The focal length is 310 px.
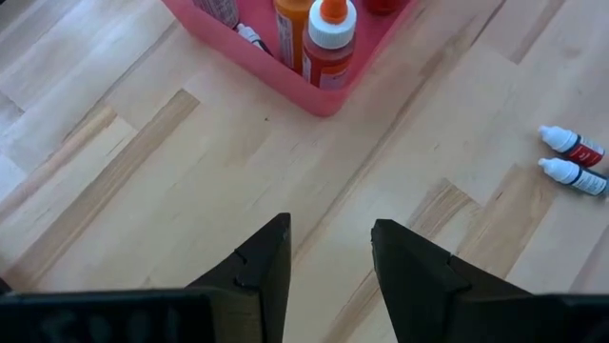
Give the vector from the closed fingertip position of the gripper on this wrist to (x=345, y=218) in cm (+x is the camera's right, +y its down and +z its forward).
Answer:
(2.1, 1.6, 13.7)

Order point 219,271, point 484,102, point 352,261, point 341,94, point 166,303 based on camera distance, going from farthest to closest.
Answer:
point 484,102
point 352,261
point 341,94
point 219,271
point 166,303

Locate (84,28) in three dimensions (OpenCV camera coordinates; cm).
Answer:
(-20.2, -13.2, 27.6)

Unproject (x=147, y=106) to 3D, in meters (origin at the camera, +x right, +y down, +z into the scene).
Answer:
(-0.137, -0.058, 0.262)

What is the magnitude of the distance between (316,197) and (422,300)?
0.584ft

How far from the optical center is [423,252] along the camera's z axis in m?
0.08

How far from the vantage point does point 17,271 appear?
235 mm

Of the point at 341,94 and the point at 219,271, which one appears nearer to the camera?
the point at 219,271

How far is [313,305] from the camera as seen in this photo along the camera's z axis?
23.3 cm

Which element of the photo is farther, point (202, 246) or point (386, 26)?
point (386, 26)

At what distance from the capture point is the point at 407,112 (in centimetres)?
26.4

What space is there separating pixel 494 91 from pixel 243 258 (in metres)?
0.28

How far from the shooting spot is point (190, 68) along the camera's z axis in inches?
10.60

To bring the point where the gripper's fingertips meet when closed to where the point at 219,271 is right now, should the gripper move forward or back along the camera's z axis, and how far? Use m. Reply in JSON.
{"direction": "back", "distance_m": 0.044}

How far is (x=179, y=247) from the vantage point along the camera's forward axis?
240 millimetres

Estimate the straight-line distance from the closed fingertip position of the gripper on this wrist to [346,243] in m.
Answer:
0.14

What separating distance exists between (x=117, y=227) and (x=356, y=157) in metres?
0.20

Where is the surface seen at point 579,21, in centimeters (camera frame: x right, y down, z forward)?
(25.2, -14.2, 28.3)

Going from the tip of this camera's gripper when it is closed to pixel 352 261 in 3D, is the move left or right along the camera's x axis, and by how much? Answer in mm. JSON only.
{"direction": "right", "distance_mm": 25}

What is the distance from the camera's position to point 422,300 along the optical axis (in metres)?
0.07

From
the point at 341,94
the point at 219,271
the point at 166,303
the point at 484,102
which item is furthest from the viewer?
the point at 484,102

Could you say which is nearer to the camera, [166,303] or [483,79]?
[166,303]

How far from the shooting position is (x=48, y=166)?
0.824ft

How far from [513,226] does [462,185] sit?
0.05m

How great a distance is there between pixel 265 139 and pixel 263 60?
6.5cm

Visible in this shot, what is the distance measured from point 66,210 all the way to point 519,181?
0.37 metres

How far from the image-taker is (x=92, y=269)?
0.775 ft
